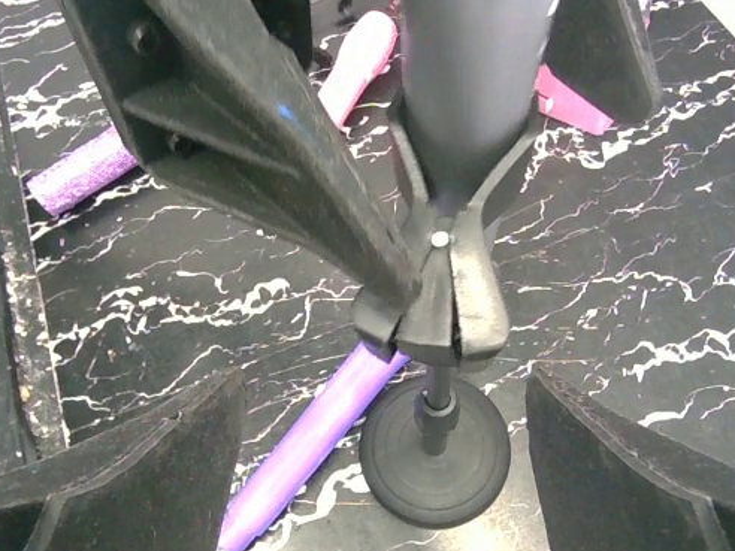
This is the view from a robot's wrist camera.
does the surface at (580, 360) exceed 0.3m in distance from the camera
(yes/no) yes
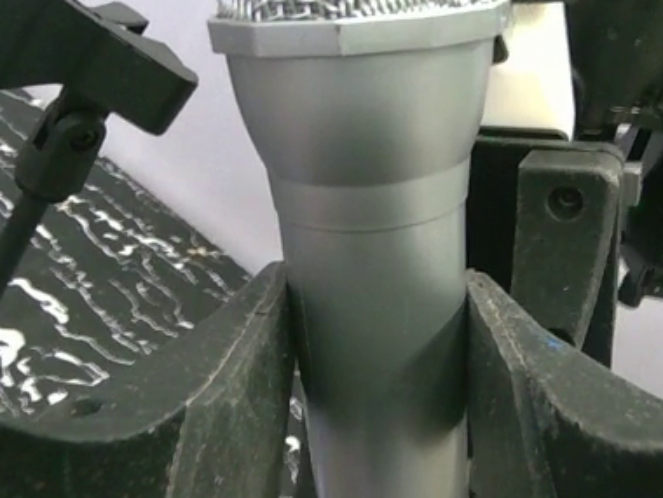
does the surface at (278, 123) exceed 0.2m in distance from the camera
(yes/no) no
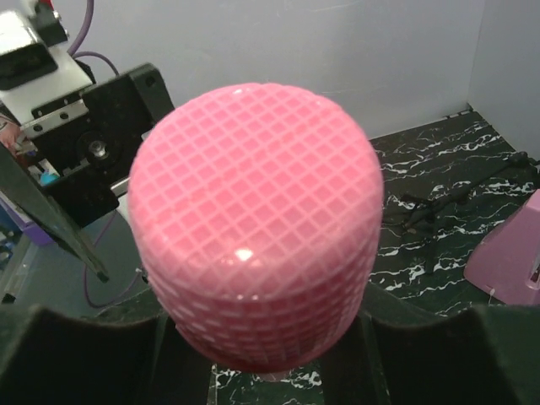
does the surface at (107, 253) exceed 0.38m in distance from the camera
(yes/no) yes
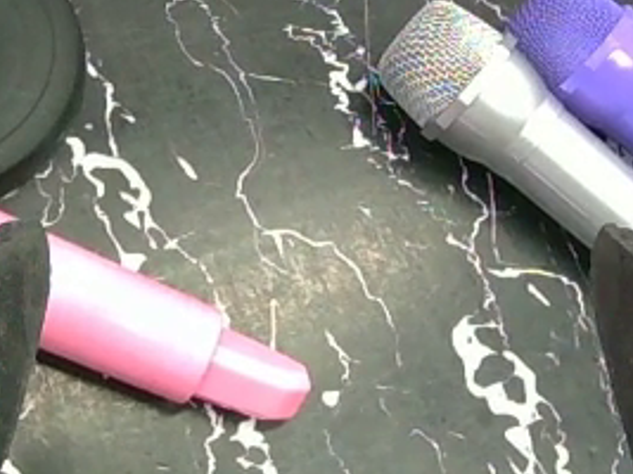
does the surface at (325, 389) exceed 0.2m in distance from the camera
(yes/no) yes
